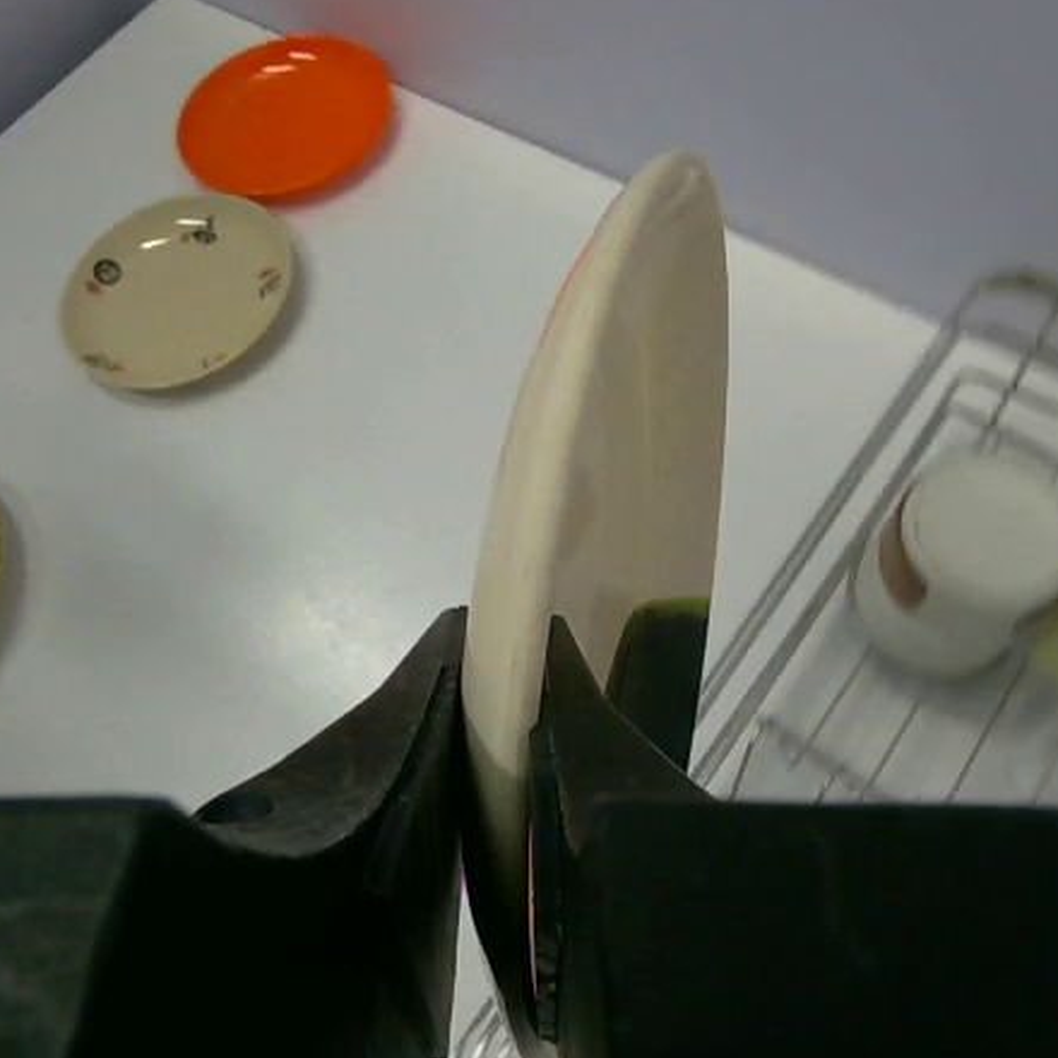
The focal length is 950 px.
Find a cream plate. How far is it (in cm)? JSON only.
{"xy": [183, 287], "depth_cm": 60.5}
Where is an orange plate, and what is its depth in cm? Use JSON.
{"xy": [289, 114], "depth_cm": 65.8}
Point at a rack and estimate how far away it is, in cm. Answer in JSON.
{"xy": [1037, 366], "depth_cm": 50.1}
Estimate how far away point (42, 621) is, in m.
0.52
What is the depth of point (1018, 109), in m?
0.39
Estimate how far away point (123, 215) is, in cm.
64.5
